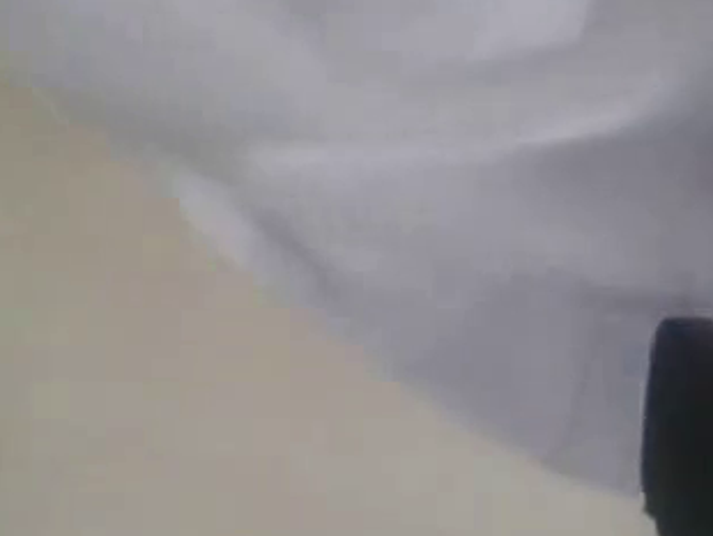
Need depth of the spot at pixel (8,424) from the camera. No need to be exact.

Around 0.18 metres.

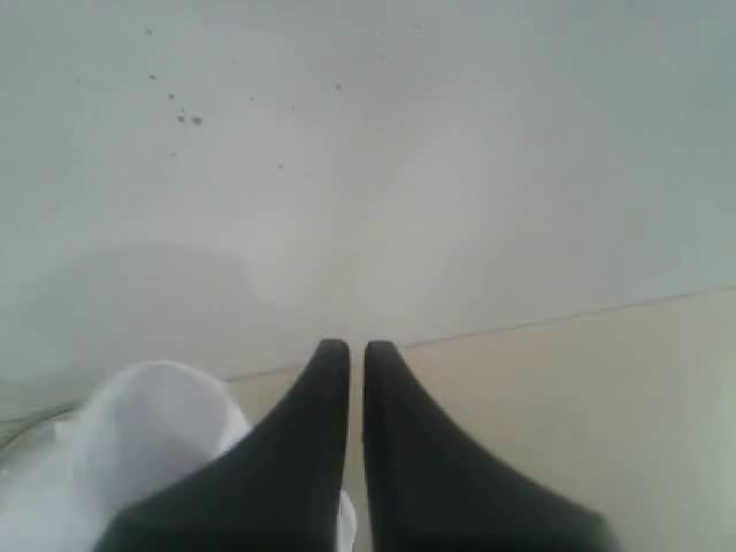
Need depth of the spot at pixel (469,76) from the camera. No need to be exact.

Around 0.41 metres.

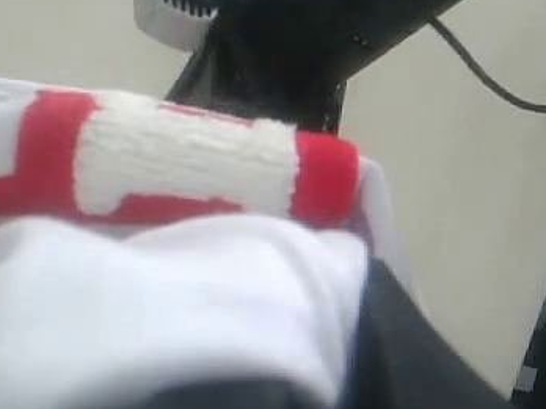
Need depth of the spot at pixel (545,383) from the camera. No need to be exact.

Around 0.59 metres.

